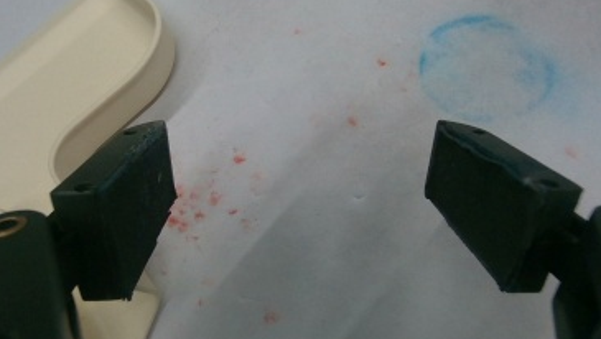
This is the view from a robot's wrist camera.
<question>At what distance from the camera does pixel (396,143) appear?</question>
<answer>0.130 m</answer>
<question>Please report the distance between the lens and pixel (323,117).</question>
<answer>0.140 m</answer>
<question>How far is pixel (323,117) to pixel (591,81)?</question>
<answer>0.093 m</answer>
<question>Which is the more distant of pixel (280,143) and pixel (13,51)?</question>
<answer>pixel (13,51)</answer>
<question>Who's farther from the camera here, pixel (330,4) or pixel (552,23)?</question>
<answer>pixel (330,4)</answer>
